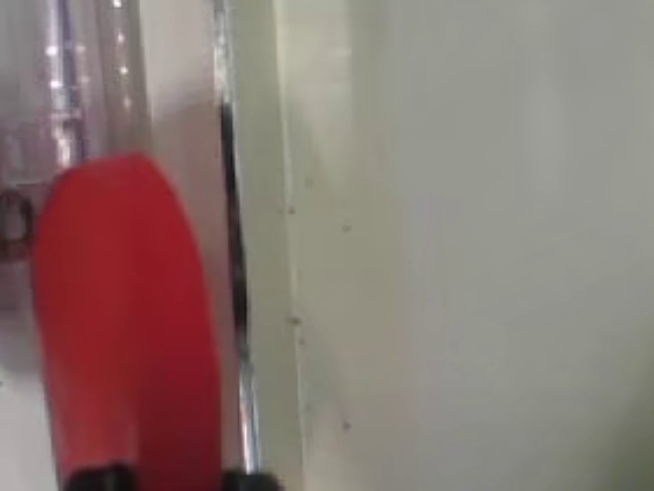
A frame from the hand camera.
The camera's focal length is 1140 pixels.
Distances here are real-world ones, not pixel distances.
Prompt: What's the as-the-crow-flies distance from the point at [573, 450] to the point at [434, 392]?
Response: 27 millimetres

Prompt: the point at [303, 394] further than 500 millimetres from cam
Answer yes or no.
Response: no

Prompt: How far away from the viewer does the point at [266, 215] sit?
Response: 200 millimetres

